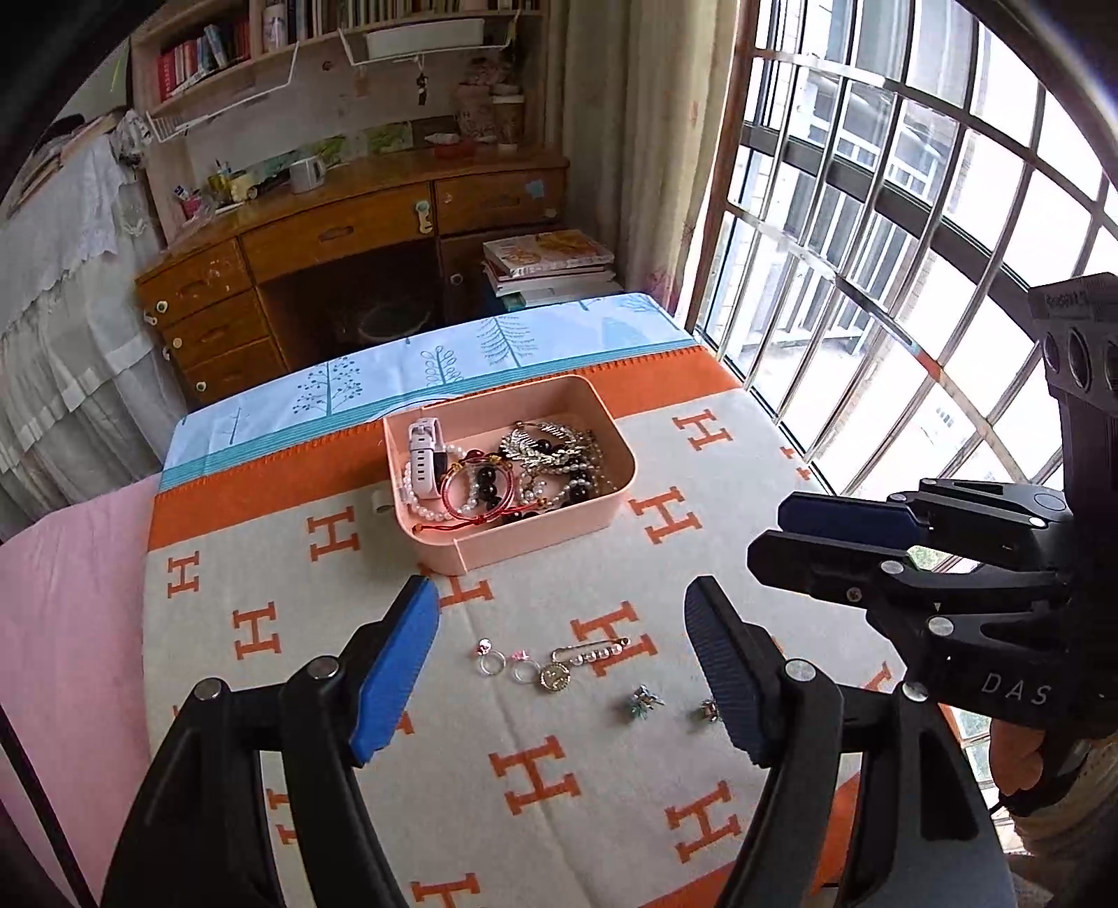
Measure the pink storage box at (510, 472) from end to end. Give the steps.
True size ≈ 18.1 cm
Opposite edges: (394, 503), (625, 442)
Size in the image = √((625 − 394)² + (503 − 442)²) = 239 px
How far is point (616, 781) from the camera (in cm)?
21.9
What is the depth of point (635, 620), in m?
0.287
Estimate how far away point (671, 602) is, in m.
0.296
